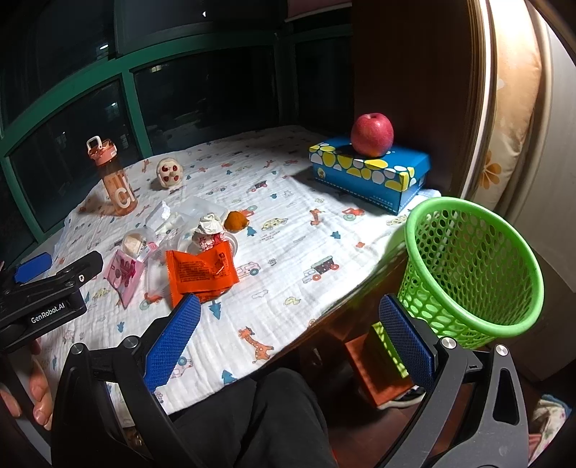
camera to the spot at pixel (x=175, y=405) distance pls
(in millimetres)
Estimated at 168 millimetres.
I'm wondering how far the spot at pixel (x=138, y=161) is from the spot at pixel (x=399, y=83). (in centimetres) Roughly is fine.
approx 82 centimetres
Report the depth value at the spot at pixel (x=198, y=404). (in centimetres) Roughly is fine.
The depth is 21 centimetres.
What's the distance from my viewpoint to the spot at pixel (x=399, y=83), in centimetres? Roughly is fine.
Around 36 centimetres.
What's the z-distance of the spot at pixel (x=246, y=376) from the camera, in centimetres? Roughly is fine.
Looks like 21 centimetres.
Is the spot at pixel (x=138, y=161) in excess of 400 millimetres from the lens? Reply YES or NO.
YES
